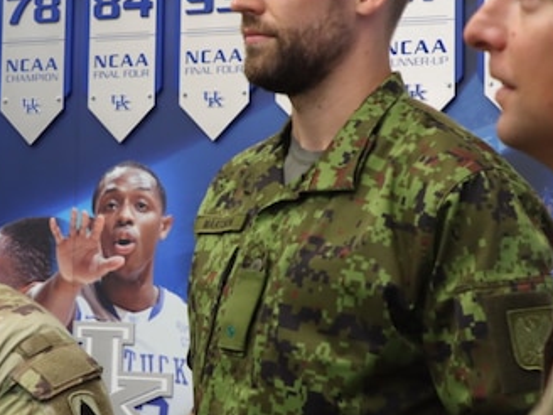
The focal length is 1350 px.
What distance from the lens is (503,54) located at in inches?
64.0

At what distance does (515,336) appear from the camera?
1.77 m

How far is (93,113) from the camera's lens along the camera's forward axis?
354 centimetres

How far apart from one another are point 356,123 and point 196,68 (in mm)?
1483

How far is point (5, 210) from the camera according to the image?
356cm

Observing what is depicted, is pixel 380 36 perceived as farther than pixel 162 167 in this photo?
No

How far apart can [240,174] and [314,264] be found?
14.3 inches

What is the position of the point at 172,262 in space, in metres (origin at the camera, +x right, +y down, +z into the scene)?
(-0.26, 0.14, 3.42)

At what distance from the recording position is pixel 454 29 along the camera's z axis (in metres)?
3.30

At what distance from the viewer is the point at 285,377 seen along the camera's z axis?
1.86 metres

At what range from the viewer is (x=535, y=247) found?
1.84m

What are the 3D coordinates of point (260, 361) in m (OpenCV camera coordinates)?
(-0.02, 0.22, 1.90)

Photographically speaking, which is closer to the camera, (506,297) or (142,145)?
(506,297)

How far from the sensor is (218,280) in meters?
2.05

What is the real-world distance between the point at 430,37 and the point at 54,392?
5.10 ft

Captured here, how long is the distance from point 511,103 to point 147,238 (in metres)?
2.00

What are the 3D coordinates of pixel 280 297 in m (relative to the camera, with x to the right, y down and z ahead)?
(0.01, 0.13, 1.91)

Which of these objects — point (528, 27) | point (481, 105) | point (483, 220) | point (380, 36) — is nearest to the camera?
point (528, 27)

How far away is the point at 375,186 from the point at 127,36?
5.68 feet

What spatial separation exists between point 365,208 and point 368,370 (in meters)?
0.23

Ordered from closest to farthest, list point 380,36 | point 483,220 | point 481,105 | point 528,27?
point 528,27
point 483,220
point 380,36
point 481,105

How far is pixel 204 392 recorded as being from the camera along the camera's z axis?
2.03 meters
